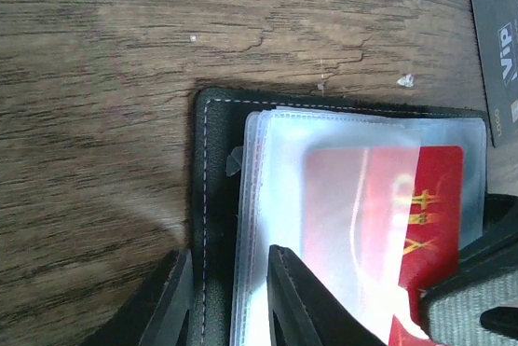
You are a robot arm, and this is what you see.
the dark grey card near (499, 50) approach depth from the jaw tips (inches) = 4.5
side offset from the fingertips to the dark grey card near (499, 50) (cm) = 13.8 right
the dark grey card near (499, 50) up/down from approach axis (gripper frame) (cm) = 3.4 up
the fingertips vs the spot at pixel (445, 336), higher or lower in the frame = higher
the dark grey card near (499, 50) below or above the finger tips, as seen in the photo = above
